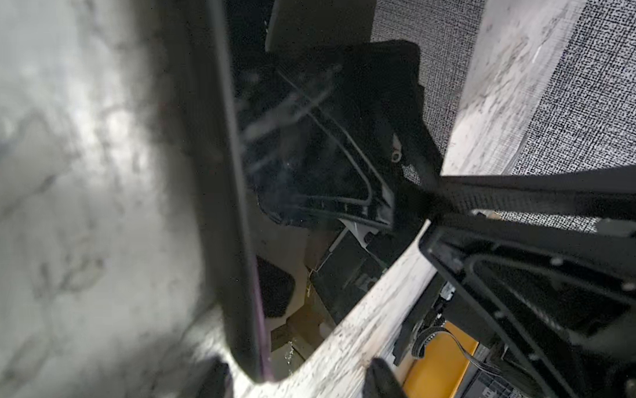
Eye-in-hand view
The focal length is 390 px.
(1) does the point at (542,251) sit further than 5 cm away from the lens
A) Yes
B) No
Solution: A
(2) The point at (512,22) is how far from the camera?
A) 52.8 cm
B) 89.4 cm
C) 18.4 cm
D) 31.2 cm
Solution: C
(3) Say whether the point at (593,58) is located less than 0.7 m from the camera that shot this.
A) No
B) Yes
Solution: B
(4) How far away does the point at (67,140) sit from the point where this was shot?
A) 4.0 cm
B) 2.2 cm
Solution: A
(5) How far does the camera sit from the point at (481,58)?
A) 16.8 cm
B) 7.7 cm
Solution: A
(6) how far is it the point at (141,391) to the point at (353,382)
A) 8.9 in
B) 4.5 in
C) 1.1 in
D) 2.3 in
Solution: A
